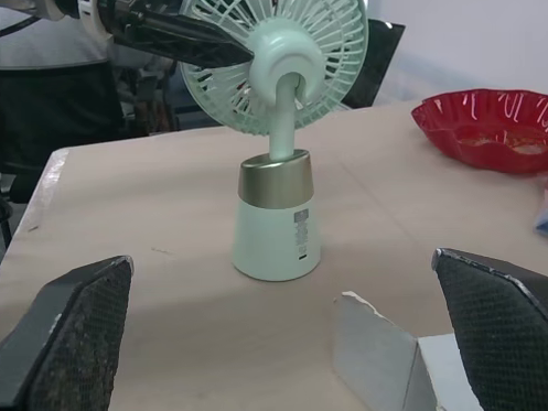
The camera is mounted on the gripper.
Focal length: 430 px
- Report the depth value at the spot at [251, 58]. Measure in cm.
- About 29.7 cm.
- Report the depth value at the spot at [502, 121]. Measure in cm.
- About 64.0 cm.
- Report the depth value at the spot at [236, 84]. Measure in cm.
- About 32.2 cm.
- Report the depth value at the spot at [85, 393]. Measure in cm.
- About 6.8 cm.
- Report the depth value at the spot at [290, 377]. Measure in cm.
- About 28.1 cm.
